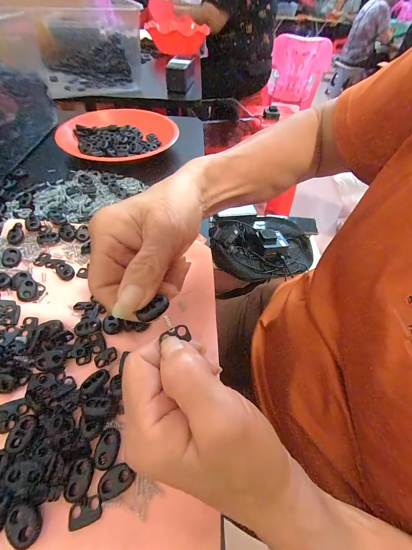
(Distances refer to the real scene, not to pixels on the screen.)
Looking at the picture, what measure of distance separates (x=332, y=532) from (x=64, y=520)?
0.479 feet

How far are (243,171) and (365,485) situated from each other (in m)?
0.296

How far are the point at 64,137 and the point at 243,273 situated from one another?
464mm

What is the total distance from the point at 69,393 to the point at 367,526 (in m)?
0.208

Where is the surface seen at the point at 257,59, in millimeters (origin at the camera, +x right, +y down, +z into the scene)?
(312, -1294, 1402)

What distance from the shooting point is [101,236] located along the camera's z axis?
146mm

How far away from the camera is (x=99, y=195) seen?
31.9 cm

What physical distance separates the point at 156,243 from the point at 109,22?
1.058 meters

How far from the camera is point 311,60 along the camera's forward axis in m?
1.772

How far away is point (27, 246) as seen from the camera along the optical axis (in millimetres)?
257

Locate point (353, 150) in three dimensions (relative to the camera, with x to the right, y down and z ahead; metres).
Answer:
(0.161, -0.137, 0.255)

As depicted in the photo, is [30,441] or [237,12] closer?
[30,441]

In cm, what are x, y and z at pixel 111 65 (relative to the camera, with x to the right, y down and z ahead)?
(-25.9, -57.7, 64.1)

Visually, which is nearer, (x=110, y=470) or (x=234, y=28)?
(x=110, y=470)

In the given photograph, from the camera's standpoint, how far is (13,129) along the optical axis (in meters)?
0.358

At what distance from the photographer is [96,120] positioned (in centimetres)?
42.8

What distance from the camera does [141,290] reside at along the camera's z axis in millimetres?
141

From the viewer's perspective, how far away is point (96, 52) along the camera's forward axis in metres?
0.623

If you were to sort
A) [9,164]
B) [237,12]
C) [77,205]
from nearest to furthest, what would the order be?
[77,205]
[9,164]
[237,12]

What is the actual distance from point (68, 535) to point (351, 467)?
22.0 centimetres

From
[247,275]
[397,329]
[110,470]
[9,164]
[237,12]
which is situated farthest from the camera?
[237,12]

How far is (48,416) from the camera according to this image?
0.162 m

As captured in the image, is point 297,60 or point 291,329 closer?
point 291,329
